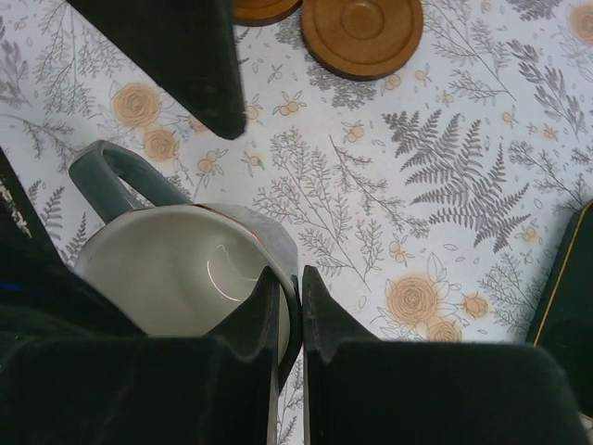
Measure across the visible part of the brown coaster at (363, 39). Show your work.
Actual span ≈ 10.2 cm
Opposite edges: (304, 39), (419, 39)
Span in pixels = 419 - 304 = 115 px
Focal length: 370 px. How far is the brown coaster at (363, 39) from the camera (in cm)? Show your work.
Depth = focal length × actual span / span in pixels = 370 × 10.2 / 115 = 32.8 cm
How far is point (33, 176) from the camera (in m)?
0.300
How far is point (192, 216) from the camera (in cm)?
12.5
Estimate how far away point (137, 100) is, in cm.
31.0
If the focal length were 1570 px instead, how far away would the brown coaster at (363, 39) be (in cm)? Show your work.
Depth = focal length × actual span / span in pixels = 1570 × 10.2 / 115 = 139.3 cm
